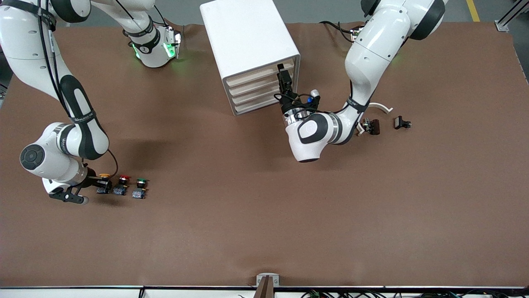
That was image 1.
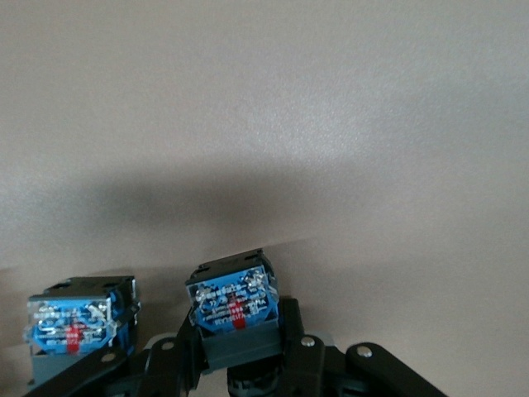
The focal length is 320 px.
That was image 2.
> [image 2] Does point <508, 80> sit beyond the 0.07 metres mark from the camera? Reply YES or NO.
YES
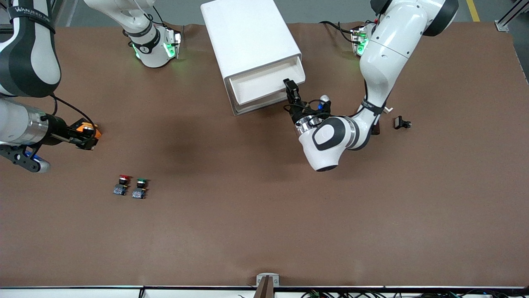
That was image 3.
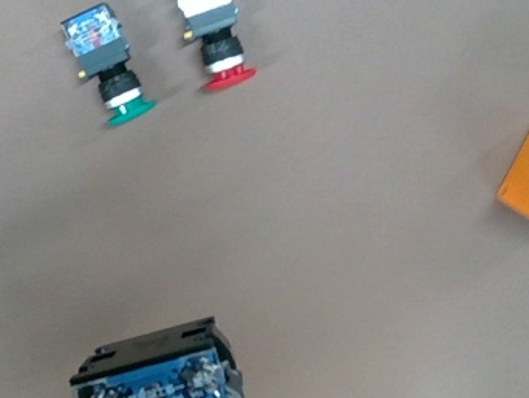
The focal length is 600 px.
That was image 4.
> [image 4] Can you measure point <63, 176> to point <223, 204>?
about 0.13 metres
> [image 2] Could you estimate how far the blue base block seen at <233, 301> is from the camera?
about 0.14 metres
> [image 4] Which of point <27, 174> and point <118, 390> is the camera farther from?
point <27, 174>
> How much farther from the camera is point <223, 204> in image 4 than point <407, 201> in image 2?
0.32 metres
